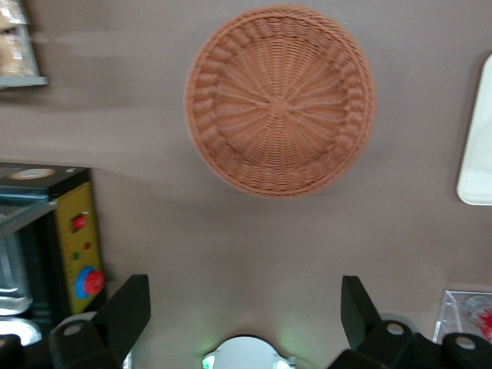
End effector frame, image vertical: up or down toward the round reddish-brown basket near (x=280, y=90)?
Answer: up
Side offset from my fingertips to the round reddish-brown basket? Give it in m. Count right as positive.
Answer: 0.028
